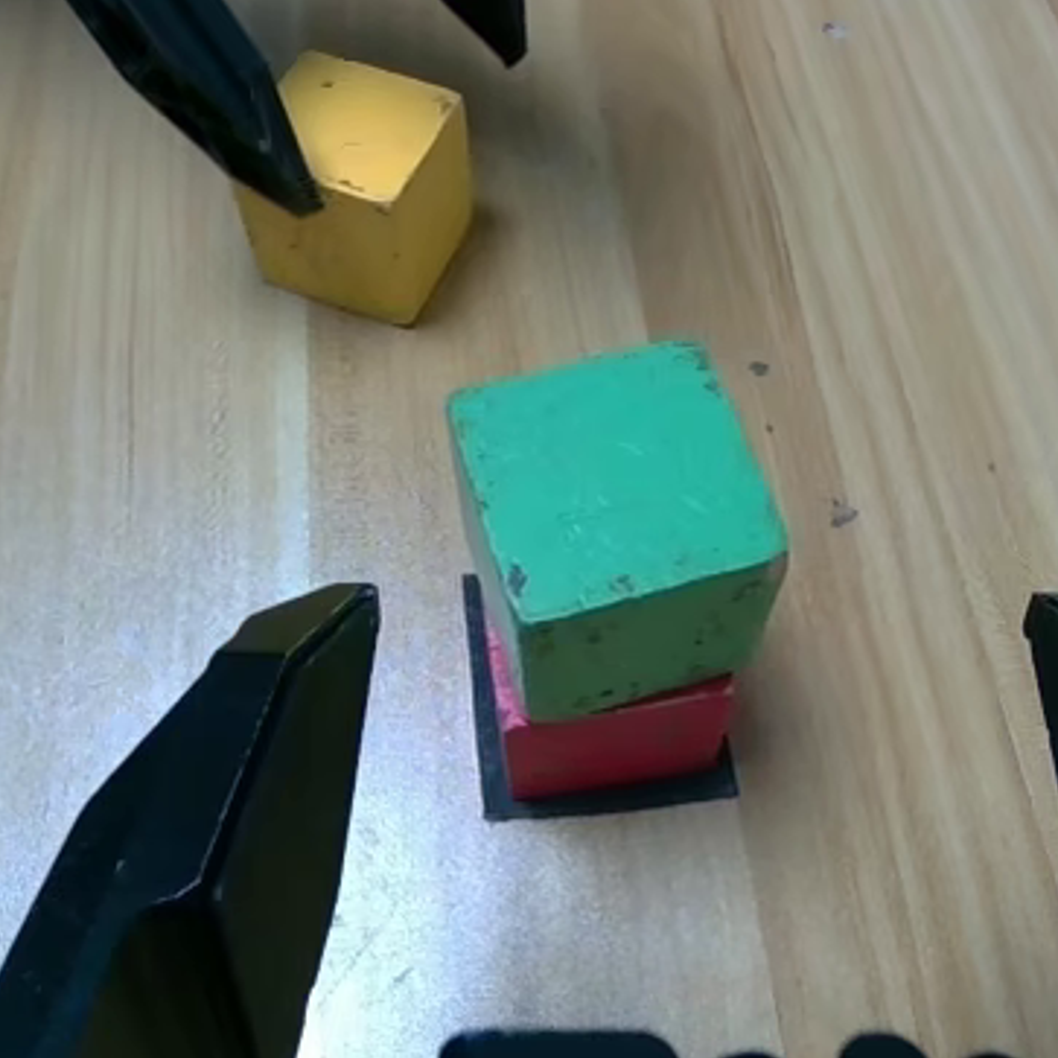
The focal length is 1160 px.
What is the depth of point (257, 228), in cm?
26.9
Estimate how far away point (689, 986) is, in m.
0.209
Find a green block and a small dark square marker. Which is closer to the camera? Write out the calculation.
Green block: pixel (616, 523), depth ≈ 16.9 cm
Small dark square marker: pixel (680, 788), depth ≈ 22.9 cm
Depths: 16.9 < 22.9
Closer: green block
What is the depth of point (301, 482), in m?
0.258
